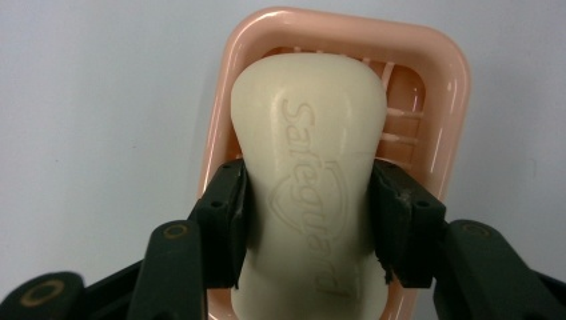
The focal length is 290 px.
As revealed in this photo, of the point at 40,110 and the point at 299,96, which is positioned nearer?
the point at 299,96

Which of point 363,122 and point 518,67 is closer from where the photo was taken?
point 363,122

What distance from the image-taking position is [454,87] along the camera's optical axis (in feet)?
0.305

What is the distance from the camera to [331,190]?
3.19 inches

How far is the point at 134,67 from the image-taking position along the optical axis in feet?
0.480

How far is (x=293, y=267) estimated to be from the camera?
0.084 metres

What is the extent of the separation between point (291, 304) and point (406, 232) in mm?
39

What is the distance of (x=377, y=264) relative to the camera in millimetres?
88

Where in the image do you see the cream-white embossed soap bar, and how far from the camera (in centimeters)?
[309,174], 8.1 centimeters

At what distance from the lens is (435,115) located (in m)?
0.098

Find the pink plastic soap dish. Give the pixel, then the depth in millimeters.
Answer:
[446,87], 94 millimeters

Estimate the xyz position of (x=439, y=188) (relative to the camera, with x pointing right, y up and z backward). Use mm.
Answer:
(53, -10, -98)

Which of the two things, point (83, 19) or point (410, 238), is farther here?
point (83, 19)

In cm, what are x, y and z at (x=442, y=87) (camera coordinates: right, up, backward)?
(5.3, 2.4, -9.5)

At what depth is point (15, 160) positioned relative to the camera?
0.164 meters

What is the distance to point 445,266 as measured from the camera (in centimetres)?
6.6

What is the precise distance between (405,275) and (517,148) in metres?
0.088

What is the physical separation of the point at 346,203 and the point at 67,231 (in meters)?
0.164

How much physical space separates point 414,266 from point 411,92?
67mm
